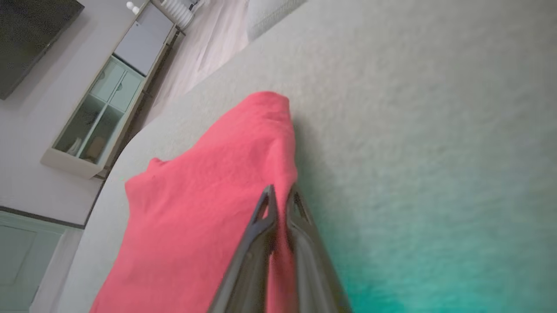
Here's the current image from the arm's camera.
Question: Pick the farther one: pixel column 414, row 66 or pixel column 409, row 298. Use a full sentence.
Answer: Of pixel column 414, row 66 and pixel column 409, row 298, the more remote from the camera is pixel column 414, row 66.

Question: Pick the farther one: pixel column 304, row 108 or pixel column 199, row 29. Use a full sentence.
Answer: Of pixel column 304, row 108 and pixel column 199, row 29, the more remote from the camera is pixel column 199, row 29.

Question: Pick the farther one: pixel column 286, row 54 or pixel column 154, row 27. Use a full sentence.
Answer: Of pixel column 286, row 54 and pixel column 154, row 27, the more remote from the camera is pixel column 154, row 27.

